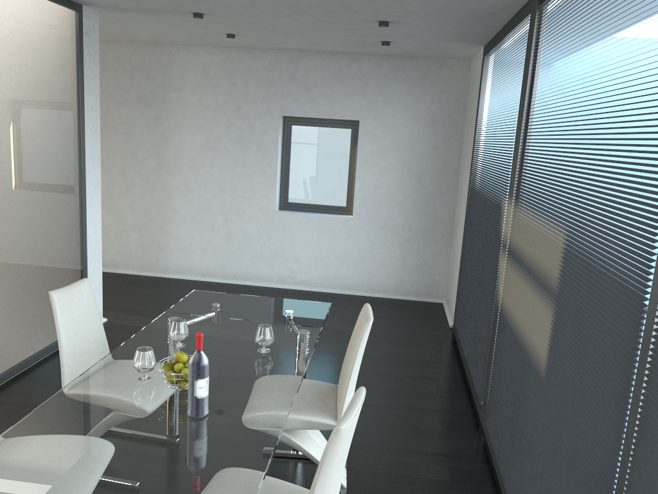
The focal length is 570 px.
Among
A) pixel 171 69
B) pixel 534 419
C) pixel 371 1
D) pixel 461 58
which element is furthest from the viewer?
pixel 171 69

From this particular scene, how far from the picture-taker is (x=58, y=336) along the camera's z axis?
113 inches

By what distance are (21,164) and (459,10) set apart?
3.18 meters

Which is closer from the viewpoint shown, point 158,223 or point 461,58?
point 461,58

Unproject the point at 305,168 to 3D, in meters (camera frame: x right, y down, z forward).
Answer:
(-0.28, -0.92, 6.72)

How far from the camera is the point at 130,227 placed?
6.88m

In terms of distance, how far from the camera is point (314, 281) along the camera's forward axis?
6.74 m

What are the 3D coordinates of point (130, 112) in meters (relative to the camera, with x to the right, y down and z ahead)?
(-2.31, -1.56, 6.62)

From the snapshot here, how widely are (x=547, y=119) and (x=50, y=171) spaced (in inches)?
137

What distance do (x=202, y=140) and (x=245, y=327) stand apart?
12.9ft

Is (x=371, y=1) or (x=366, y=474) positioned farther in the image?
(x=371, y=1)

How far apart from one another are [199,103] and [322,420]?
472 centimetres

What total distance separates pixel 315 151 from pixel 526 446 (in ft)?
15.2

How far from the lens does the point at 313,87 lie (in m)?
6.33

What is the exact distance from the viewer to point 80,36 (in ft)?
14.8

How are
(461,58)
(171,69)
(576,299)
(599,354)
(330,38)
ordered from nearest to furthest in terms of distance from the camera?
(599,354), (576,299), (330,38), (461,58), (171,69)

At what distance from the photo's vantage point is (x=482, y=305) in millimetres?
4109

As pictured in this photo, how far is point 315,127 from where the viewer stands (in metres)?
6.62

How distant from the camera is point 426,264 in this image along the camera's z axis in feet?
21.5

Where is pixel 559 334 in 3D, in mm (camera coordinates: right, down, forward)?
(932, 355, 2306)

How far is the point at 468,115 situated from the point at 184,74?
3.19 meters

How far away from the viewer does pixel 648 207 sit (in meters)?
1.69
